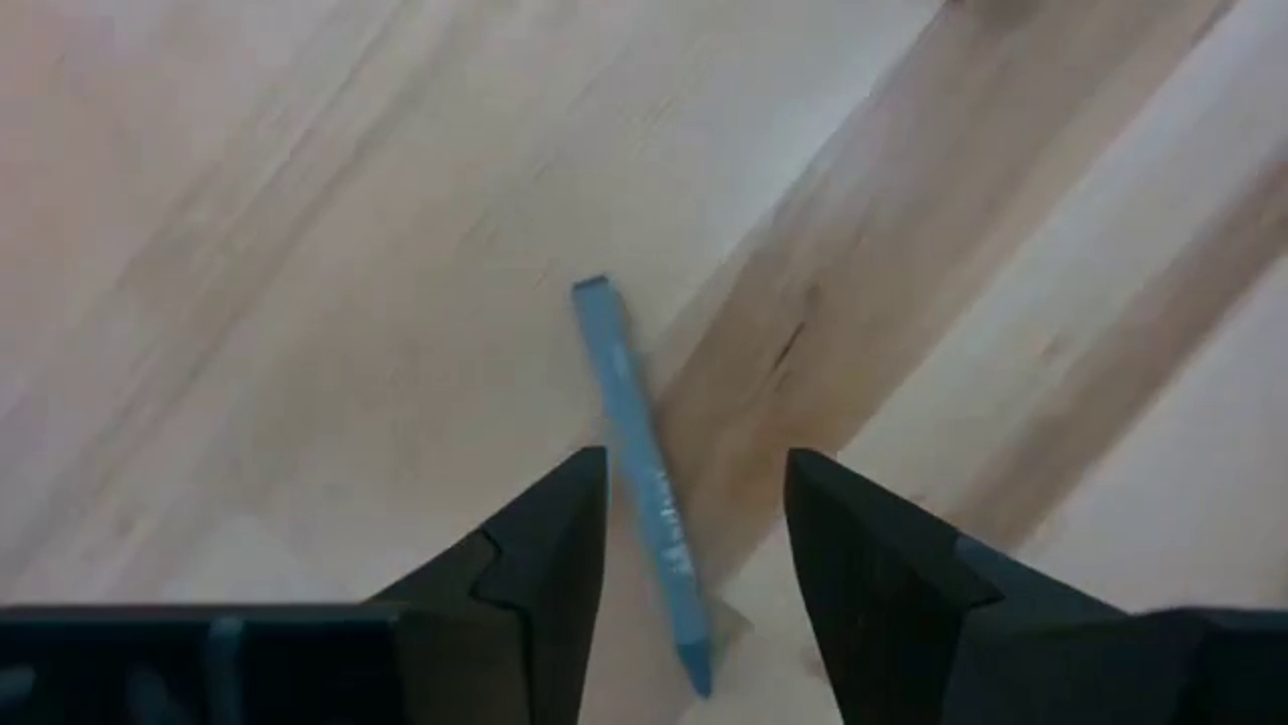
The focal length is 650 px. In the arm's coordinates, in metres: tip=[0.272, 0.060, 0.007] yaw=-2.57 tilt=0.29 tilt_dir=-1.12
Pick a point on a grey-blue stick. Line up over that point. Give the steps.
Grey-blue stick: pixel (600, 315)
Going straight down, the gripper lands at: (693, 453)
Offset right in the image ~ -0.018 m
Offset up in the image ~ 0.029 m
Image right, in the arm's axes = (cos(yaw), sin(yaw)) = (cos(-2.57), sin(-2.57)) = (-0.841, -0.541)
Image up, in the arm's axes = (-sin(yaw), cos(yaw)) = (0.541, -0.841)
Move = offset right * image right + offset up * image up = -0.018 * (-0.841, -0.541) + 0.029 * (0.541, -0.841) = (0.031, -0.015) m
Target = tip + move = (0.272, 0.060) + (0.031, -0.015) = (0.303, 0.045) m
Distance to move = sqrt(0.031**2 + (-0.015)**2) = 0.034 m
Lined up before the move (within 0.02 m)? 0.034 >= 0.02, so no
